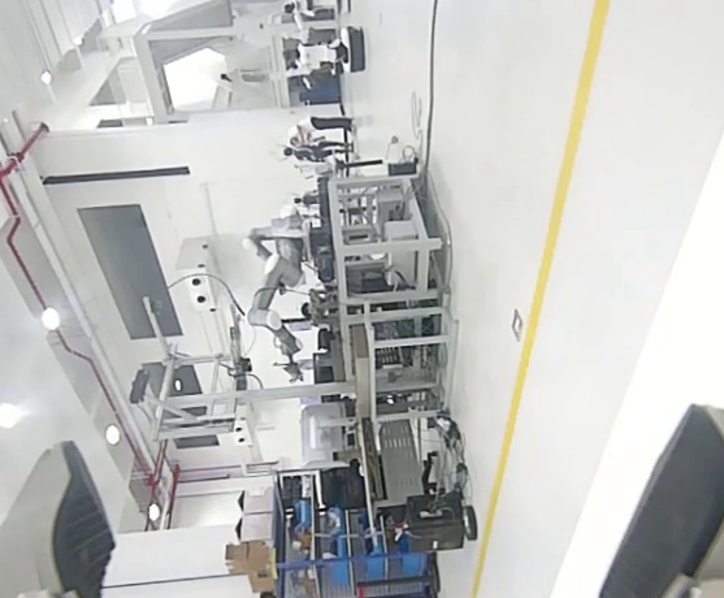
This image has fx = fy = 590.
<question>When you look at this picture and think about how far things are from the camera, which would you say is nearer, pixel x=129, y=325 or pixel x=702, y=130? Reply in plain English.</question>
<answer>Pixel x=702, y=130 is nearer the lens.</answer>
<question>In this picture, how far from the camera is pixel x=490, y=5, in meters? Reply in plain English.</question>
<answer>The depth is 3.10 m.</answer>
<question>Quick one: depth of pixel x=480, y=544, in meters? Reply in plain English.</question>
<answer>Pixel x=480, y=544 sits about 3.65 m away.</answer>
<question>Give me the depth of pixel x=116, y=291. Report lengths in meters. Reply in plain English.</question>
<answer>Looks like 6.64 m.</answer>
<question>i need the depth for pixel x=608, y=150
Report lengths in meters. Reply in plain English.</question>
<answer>1.97 m.</answer>
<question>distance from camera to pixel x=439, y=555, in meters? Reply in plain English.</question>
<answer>Somewhere near 4.92 m.</answer>
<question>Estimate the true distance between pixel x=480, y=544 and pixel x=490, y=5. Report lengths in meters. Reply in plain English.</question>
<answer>Estimated: 3.08 m.</answer>
